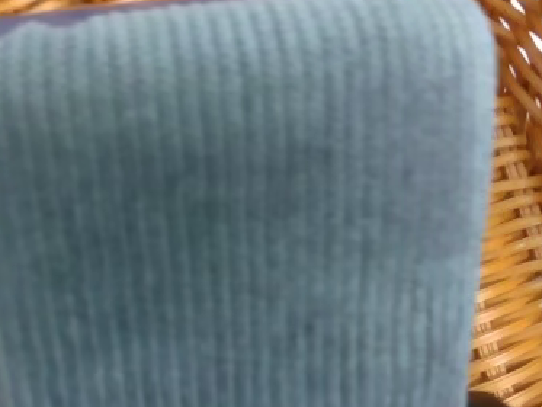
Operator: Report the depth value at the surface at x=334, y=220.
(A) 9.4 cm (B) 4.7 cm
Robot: (A)
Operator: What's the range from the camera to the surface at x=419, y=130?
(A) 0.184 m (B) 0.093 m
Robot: (B)
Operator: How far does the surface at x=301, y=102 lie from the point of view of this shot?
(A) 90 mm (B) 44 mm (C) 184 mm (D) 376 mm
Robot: (A)
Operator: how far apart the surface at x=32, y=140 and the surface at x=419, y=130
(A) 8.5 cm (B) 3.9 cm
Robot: (B)
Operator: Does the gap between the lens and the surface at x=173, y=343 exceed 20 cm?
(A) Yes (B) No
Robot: (B)
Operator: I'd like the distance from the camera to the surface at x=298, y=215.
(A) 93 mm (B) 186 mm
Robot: (A)
